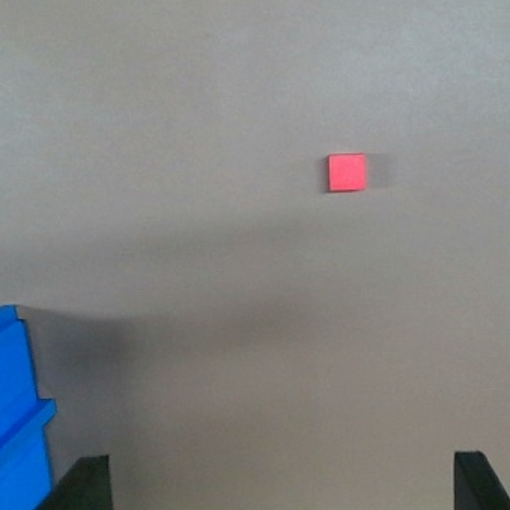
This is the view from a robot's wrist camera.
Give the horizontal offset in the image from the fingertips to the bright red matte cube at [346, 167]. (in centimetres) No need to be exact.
right 4
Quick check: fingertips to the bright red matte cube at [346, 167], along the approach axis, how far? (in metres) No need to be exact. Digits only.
0.42
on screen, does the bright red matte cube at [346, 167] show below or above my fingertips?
above
